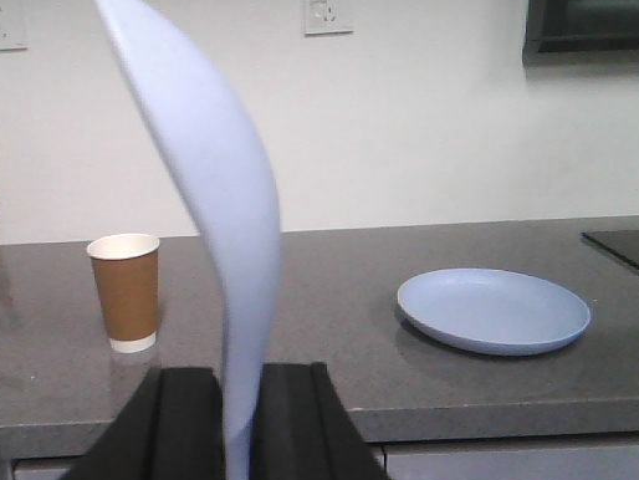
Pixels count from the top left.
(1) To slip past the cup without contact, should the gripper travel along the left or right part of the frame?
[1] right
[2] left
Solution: 1
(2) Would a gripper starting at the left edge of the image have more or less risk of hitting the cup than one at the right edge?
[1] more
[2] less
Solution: 1
